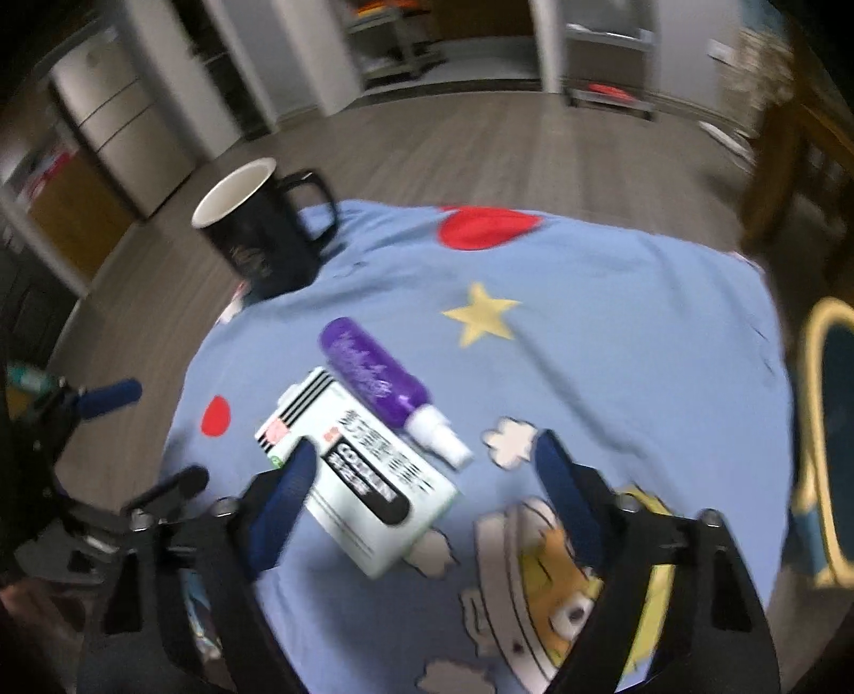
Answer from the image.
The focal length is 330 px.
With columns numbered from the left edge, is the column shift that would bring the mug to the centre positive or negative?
Positive.
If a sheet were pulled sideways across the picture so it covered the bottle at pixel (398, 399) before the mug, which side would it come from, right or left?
Right.
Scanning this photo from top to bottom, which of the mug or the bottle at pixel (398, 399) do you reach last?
The bottle.
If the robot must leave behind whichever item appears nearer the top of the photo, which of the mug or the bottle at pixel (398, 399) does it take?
The bottle.
